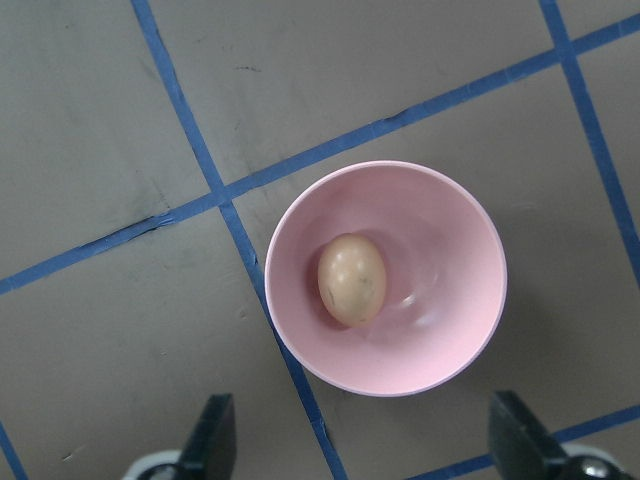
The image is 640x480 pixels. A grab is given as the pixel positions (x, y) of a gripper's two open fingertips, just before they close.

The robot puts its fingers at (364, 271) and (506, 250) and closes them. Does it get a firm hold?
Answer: Yes

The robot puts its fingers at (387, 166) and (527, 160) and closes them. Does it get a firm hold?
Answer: No

